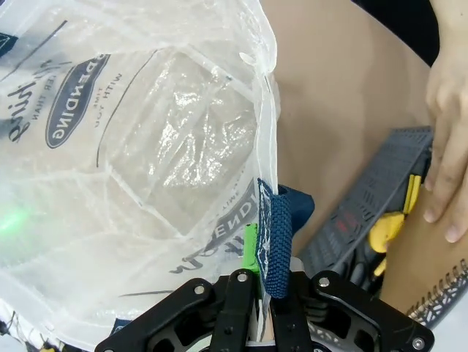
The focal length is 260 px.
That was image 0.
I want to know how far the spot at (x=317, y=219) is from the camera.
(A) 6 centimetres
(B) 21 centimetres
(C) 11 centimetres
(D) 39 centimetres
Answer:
D
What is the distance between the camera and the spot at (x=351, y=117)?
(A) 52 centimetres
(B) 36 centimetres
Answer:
B
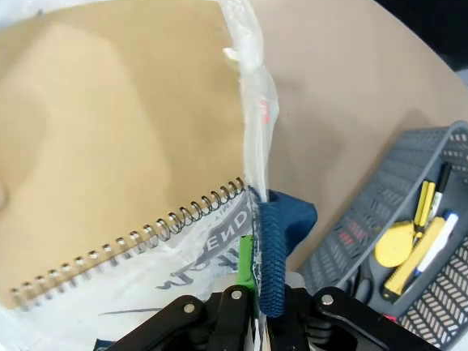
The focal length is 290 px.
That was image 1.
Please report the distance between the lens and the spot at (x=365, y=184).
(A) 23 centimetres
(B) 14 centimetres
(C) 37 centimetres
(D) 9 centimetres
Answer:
C
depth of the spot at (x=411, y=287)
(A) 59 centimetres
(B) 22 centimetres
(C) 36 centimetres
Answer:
C
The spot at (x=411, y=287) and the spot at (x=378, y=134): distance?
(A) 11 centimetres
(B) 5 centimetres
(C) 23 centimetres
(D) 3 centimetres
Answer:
C
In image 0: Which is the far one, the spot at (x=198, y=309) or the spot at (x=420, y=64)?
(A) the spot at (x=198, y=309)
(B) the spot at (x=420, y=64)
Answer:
B
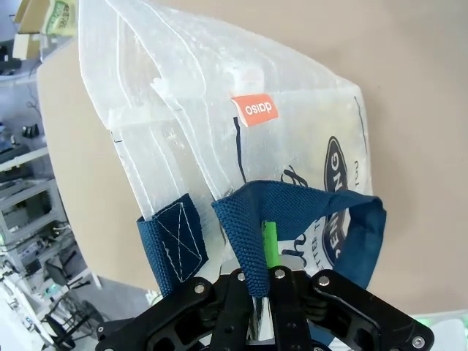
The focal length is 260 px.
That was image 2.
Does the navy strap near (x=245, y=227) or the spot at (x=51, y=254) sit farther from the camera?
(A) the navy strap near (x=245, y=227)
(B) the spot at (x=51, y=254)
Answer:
B
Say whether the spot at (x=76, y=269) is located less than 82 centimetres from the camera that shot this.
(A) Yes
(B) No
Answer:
B
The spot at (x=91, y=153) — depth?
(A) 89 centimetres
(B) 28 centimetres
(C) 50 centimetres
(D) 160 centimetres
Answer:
C
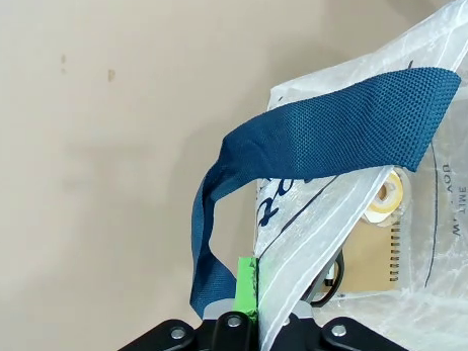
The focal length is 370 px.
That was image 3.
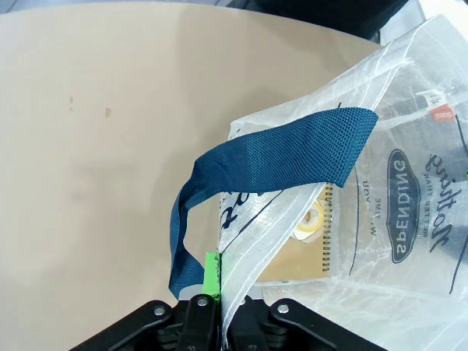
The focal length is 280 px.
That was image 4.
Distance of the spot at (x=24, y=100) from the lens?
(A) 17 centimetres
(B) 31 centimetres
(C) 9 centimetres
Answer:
B
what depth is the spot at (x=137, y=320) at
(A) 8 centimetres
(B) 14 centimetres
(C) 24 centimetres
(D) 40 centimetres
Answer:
A
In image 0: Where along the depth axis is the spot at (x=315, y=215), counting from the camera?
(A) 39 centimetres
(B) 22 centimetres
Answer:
A
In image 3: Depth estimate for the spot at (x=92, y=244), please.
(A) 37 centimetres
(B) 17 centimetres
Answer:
A
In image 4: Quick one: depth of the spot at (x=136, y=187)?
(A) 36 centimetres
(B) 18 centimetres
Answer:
A
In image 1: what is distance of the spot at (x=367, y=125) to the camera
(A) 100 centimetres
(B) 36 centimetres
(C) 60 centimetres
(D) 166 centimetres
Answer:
B
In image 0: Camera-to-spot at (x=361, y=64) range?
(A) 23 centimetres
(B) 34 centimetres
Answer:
B
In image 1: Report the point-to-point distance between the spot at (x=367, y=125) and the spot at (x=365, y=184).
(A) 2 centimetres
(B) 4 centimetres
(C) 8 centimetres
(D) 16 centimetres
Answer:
C
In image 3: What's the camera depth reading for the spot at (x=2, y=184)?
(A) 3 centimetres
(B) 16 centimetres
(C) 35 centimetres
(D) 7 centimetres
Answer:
C
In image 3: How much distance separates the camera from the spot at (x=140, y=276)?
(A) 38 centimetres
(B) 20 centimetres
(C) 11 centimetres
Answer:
A
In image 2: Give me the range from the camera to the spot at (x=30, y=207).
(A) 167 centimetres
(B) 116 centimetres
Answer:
A
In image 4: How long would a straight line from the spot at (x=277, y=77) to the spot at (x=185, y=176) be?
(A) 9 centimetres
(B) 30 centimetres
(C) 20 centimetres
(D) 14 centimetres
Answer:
C
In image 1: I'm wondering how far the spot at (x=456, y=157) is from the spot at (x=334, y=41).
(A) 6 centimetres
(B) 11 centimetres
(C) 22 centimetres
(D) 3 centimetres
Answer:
C
